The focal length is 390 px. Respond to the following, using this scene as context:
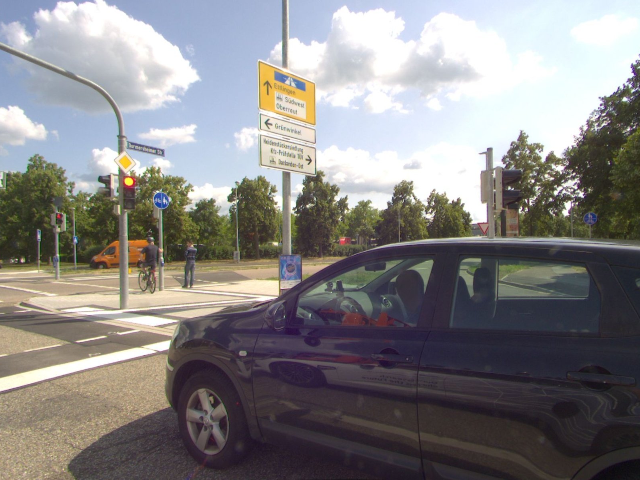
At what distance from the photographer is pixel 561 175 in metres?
33.7

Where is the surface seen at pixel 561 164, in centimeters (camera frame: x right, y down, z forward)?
(2131, -642, 3357)

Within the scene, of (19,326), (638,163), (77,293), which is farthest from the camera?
(638,163)

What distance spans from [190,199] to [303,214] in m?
16.4

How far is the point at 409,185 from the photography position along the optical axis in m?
67.0

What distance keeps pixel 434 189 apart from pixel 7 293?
6916 centimetres

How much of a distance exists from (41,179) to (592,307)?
59.9m

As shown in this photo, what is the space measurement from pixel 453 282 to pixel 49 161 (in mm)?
61481

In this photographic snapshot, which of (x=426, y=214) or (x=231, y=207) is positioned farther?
(x=426, y=214)

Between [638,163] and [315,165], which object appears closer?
[315,165]

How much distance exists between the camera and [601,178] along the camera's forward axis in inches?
1121

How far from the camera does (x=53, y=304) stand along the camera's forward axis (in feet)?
35.0

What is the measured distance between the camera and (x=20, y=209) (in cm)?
5847

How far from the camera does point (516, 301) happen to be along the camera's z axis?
119 inches

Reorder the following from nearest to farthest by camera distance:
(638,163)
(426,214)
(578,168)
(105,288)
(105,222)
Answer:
(105,288) → (638,163) → (578,168) → (105,222) → (426,214)

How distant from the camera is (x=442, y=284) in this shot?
6.61ft

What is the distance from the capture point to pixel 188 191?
141 ft

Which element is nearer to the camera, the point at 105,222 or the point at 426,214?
the point at 105,222

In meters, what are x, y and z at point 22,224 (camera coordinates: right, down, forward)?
(-35.19, -1.74, 48.64)

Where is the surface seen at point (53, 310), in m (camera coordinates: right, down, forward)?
(-6.61, 1.68, 10.11)

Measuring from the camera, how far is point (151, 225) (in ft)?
142

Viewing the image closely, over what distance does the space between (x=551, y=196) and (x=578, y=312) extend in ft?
113

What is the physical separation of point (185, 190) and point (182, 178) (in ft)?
4.17
